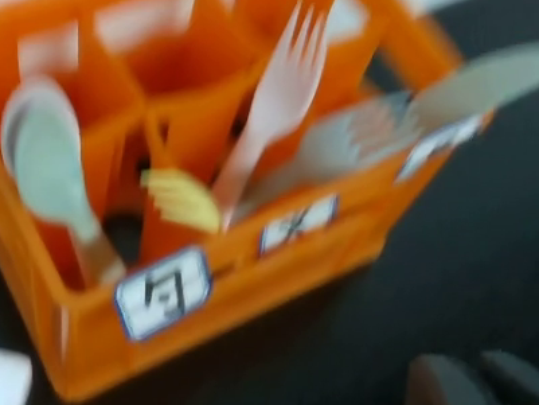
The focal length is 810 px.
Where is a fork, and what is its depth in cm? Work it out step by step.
Position in the image: (286, 89)
Opposite edges: (250, 107), (295, 128)
Size in the image = √((295 - 250)² + (128 - 107)²) = 50 px
Real size ≈ 2.5 cm
Depth = focal length · real size / size in the image = 810 · 2.5 / 50 = 40.5 cm
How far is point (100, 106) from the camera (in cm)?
40.9
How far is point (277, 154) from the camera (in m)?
0.425
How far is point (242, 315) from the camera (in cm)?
44.9
